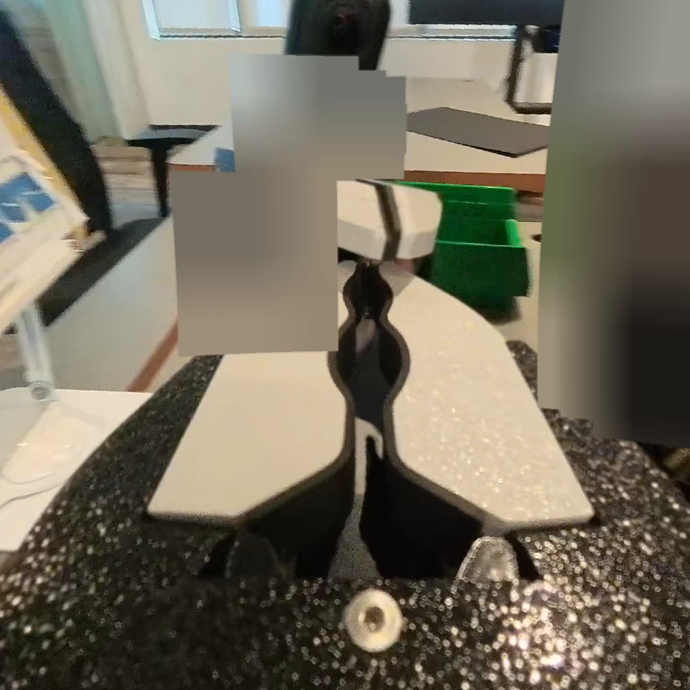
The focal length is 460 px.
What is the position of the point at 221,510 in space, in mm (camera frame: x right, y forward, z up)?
(-17, 68, -22)

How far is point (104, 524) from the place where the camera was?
67 millimetres

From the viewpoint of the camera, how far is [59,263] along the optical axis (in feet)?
1.304

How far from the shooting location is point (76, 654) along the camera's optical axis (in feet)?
0.174

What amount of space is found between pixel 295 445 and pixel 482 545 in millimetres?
31

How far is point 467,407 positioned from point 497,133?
1.096 meters

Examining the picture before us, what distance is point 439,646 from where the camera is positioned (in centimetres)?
5.1

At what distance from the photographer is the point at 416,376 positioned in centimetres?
8.8

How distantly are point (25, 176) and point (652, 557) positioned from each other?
504 mm

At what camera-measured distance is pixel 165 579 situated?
0.061m

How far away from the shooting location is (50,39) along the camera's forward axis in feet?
11.321

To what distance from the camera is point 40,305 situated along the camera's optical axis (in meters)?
1.012

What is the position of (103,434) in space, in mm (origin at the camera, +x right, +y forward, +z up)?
(-228, 467, -82)

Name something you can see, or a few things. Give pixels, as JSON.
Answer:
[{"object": "green bin", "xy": [479, 242]}, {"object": "clear stand", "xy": [33, 347]}]
